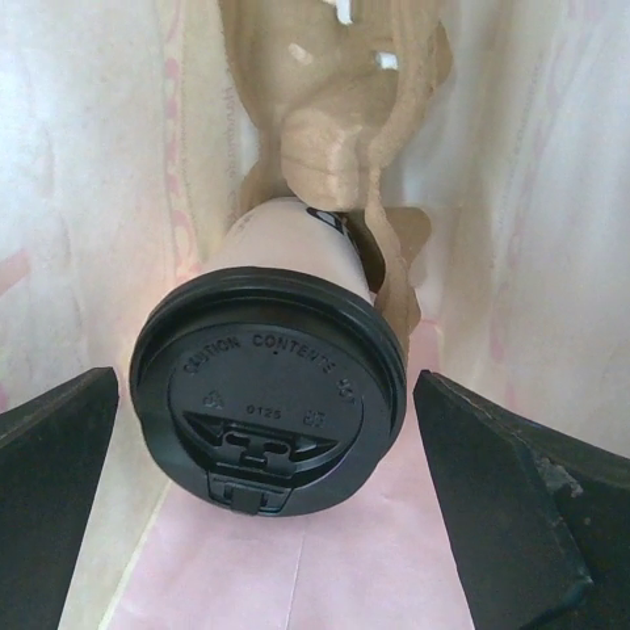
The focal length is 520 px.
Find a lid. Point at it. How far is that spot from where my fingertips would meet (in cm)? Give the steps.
Where the fingertips would meet: pixel (265, 382), depth ≈ 14.9 cm
Lid: pixel (268, 377), depth ≈ 14.3 cm
Forward = object depth - fingertip depth = 14.3 - 14.9 = -0.6 cm
Right of the fingertips ≈ 0.1 cm
Down from the fingertips ≈ -0.2 cm
Distance = √(forward² + right² + down²) = √((-0.6)² + 0.1² + (-0.2)²) = 0.6 cm
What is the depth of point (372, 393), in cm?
14.1
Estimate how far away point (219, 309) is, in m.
0.137
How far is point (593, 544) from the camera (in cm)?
6.9
